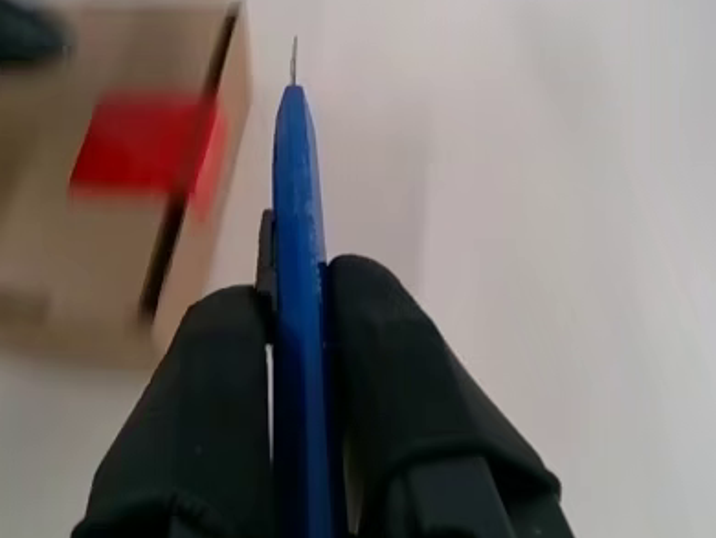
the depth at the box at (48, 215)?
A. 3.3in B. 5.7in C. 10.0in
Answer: C.
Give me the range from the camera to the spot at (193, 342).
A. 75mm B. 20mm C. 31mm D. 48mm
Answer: A.
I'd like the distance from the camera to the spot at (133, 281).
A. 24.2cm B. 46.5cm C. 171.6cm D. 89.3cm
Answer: A.
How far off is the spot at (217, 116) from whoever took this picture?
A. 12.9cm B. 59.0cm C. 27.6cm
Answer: C.
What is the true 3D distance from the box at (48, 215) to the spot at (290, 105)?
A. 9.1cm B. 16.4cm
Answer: B.
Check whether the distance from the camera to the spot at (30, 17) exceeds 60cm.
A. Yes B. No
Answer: B.
